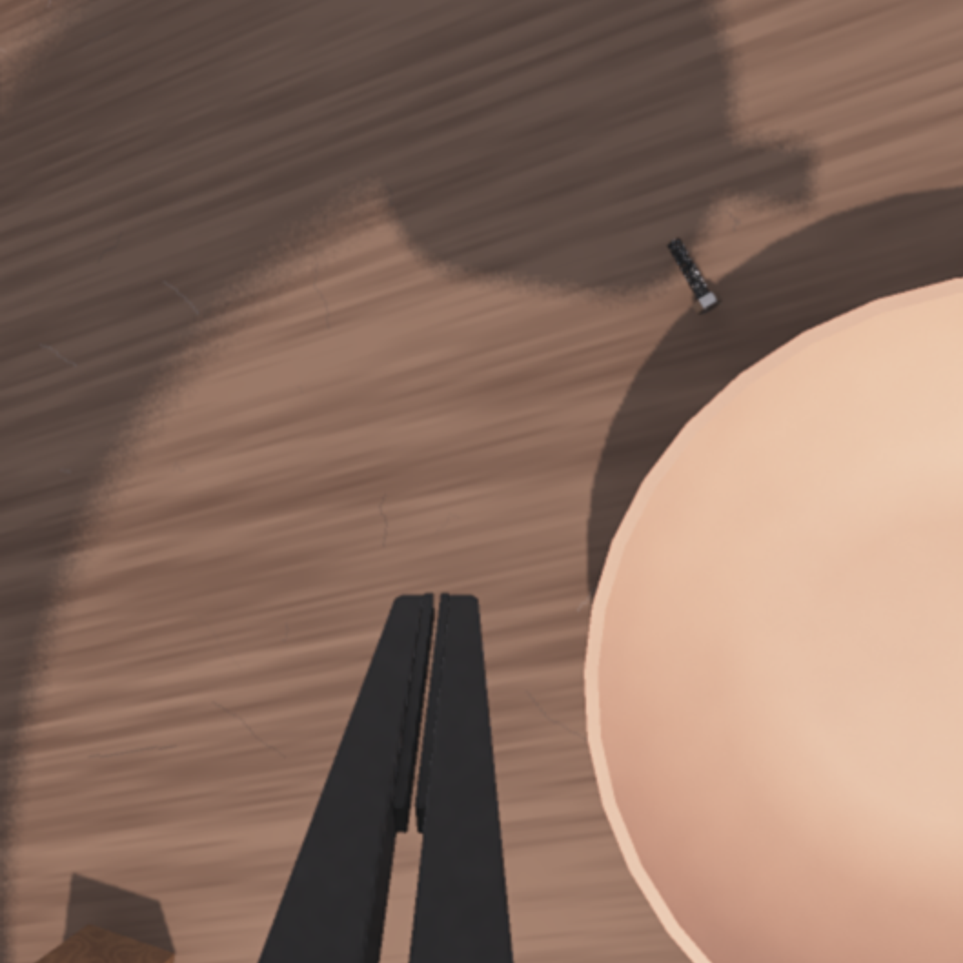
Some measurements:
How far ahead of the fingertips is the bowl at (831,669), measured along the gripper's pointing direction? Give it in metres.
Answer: Approximately 0.052 metres
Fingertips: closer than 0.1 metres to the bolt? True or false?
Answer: False
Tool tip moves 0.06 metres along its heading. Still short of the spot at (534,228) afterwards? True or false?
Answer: True
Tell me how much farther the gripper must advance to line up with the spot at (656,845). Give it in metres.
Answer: Approximately 0.020 metres
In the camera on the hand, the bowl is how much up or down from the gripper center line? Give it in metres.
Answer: 0.062 metres down
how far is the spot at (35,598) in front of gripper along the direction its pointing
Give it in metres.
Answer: Approximately 0.109 metres
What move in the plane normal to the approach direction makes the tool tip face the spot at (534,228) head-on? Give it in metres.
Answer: 0.018 metres to the right / 0.030 metres up
